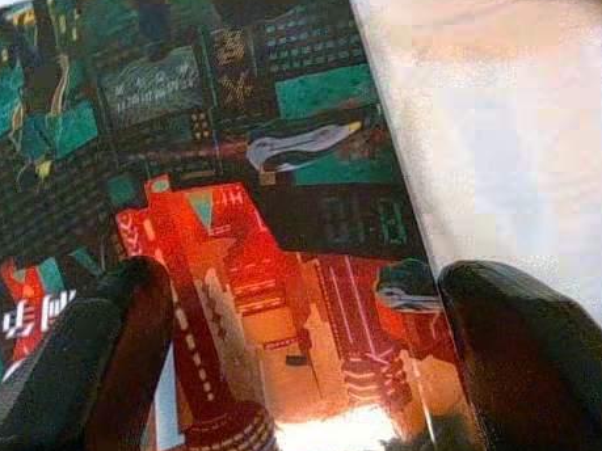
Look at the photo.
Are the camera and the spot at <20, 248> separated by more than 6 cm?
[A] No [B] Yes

[B]

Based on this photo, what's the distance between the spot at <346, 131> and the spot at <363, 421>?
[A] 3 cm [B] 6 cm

[B]

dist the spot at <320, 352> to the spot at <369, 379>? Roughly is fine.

1 cm

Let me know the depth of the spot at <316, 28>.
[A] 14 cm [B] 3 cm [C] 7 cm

[A]

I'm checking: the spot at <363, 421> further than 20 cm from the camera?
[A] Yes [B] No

[B]

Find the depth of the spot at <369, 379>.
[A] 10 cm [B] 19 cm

[A]

